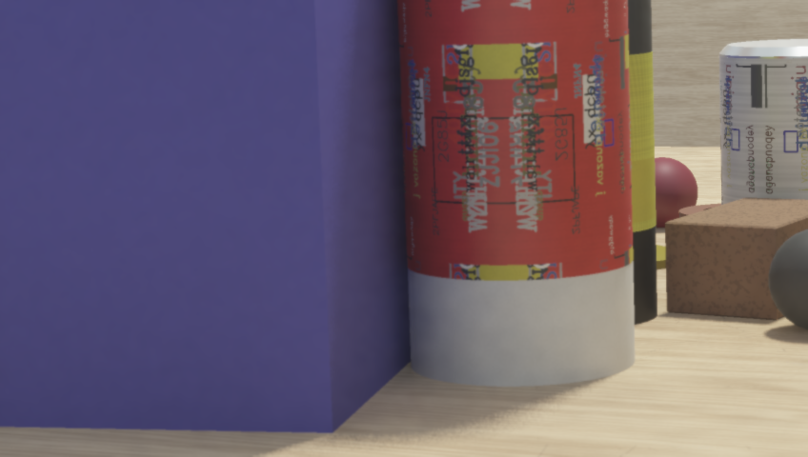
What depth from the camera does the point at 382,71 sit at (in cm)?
79.2

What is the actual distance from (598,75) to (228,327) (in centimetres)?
17.0

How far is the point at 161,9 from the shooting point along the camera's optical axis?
2.337 feet

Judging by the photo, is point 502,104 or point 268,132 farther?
point 502,104

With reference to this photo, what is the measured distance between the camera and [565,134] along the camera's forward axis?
773 mm

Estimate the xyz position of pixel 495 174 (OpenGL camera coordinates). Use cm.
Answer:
(3.4, 2.0, -77.3)

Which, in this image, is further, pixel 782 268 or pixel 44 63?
pixel 782 268

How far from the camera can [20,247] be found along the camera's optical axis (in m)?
0.736

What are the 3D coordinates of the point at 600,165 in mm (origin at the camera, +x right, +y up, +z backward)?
(73, 24, -783)

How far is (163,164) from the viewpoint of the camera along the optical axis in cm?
72.0

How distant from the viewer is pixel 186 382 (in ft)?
2.394

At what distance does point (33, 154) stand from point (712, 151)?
90.6cm

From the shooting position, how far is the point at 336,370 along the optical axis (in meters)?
0.726

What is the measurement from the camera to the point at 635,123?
2.905ft

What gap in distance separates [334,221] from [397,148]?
99mm

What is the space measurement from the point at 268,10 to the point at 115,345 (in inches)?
5.11

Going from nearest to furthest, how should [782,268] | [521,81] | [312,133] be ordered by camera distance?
[312,133] → [521,81] → [782,268]
